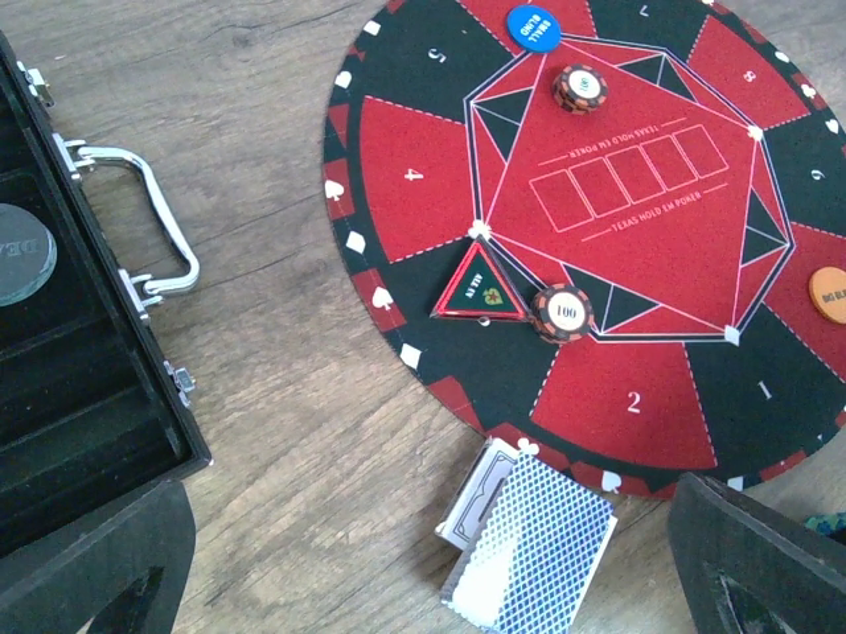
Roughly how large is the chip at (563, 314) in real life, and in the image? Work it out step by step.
Real span ≈ 4.0 cm
Edges: (563, 284), (563, 342)
Span in the image = 342 - 284 = 58 px
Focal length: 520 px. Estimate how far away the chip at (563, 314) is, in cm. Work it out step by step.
Distance = focal length * real span / span in the image = 520 * 4.0 / 58 = 35.9 cm
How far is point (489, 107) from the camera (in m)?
0.403
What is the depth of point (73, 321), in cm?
27.8
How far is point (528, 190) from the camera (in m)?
0.386
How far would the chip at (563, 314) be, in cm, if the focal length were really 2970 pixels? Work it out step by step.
Distance = focal length * real span / span in the image = 2970 * 4.0 / 58 = 204.8 cm
